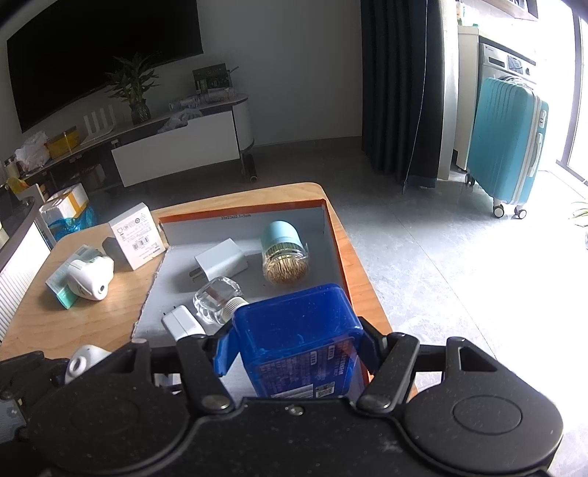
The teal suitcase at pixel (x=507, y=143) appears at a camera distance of 80.2 cm.
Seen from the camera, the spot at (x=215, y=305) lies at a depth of 24.5 cm.
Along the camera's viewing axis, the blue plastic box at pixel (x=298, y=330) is 10.9 cm out.
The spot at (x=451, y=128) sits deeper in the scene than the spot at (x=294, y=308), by 91.3 cm.
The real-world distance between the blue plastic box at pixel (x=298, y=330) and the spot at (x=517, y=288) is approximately 97.0 cm.
